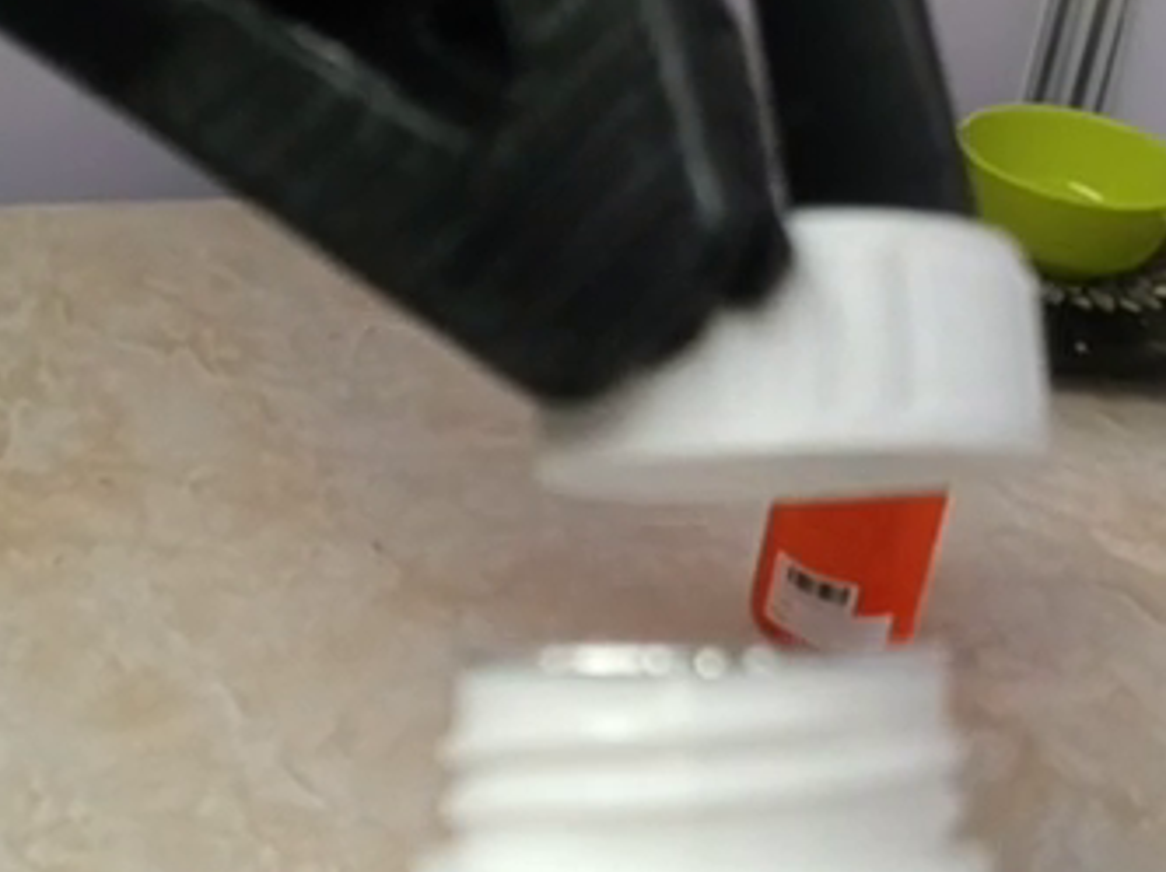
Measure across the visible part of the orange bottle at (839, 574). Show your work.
True size ≈ 5.2 cm
Opposite edges: (758, 574), (929, 574)
Apparent size = 929 - 758 = 171 px
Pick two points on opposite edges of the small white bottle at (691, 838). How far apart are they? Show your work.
True size ≈ 2.4 cm
Opposite edges: (449, 838), (961, 838)
Apparent size = 961 - 449 = 512 px
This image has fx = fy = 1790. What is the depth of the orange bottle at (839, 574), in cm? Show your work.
Distance from the camera = focal length × true size / apparent size = 1790 × 5.2 / 171 = 54.4 cm
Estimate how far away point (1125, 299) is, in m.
0.804
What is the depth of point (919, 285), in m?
0.093
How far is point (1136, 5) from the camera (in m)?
0.961
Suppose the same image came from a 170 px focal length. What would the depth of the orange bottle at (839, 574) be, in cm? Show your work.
Distance from the camera = focal length × true size / apparent size = 170 × 5.2 / 171 = 5.2 cm
